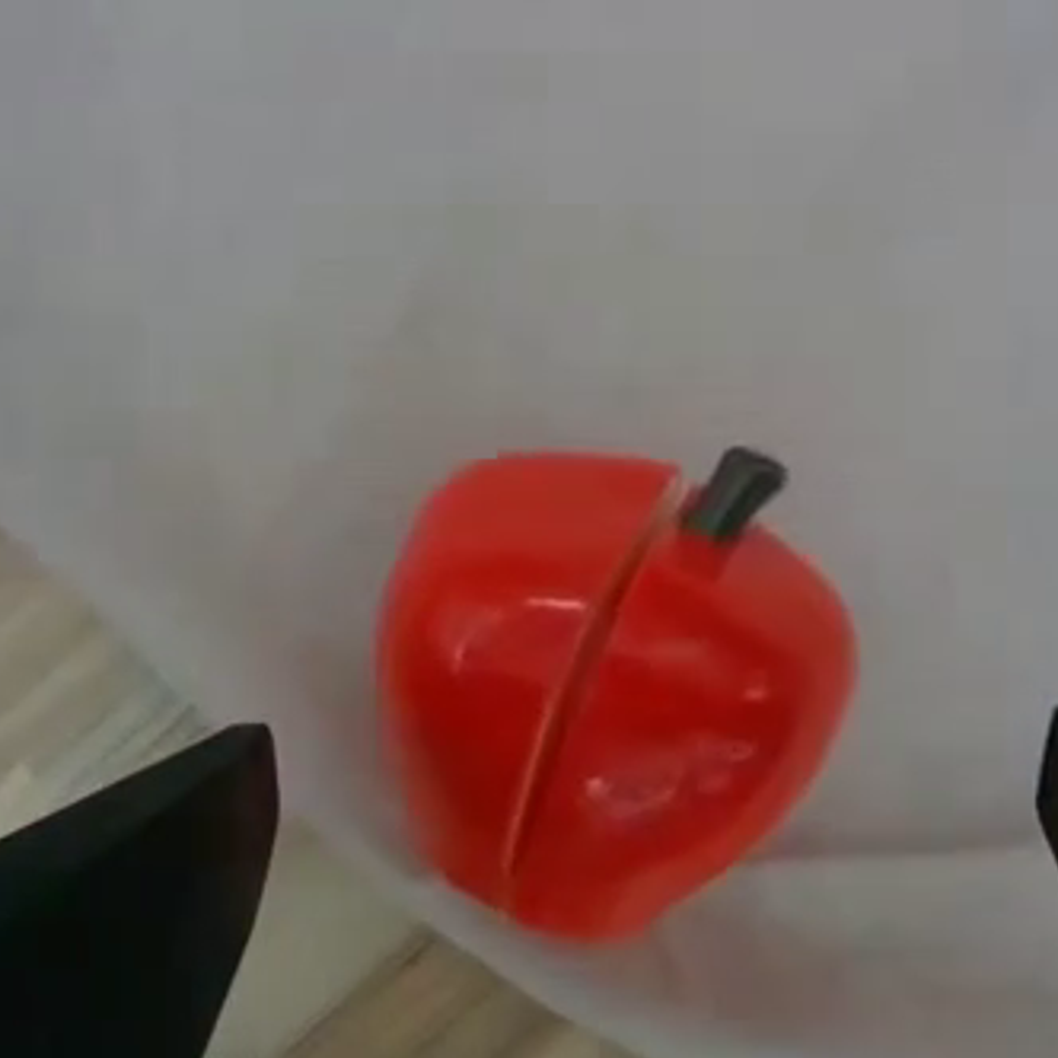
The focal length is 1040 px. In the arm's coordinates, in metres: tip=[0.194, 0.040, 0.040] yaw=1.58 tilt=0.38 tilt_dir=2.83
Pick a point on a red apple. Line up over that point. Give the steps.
Red apple: at (613, 693)
Where the gripper would land: (635, 748)
Offset right in the image ≈ -0.002 m
Offset up in the image ≈ 0.006 m
Image right, in the arm's axes = (cos(yaw), sin(yaw)) = (cos(1.58), sin(1.58)) = (-0.009, 1.000)
Image up, in the arm's axes = (-sin(yaw), cos(yaw)) = (-1.000, -0.009)
Move = offset right * image right + offset up * image up = -0.002 * (-0.009, 1.000) + 0.006 * (-1.000, -0.009) = (-0.006, -0.002) m
Goal = tip + move = (0.194, 0.040) + (-0.006, -0.002) = (0.188, 0.038) m
Length of the move = sqrt((-0.006)^2 + (-0.002)^2) = 0.006 m
Lined up before moving (within 0.02 m)? 0.006 < 0.02, so yes
